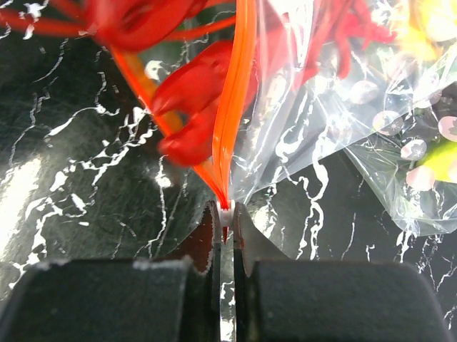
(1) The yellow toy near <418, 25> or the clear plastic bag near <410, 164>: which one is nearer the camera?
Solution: yellow toy
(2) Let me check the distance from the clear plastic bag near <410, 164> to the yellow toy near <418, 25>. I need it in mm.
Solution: 128
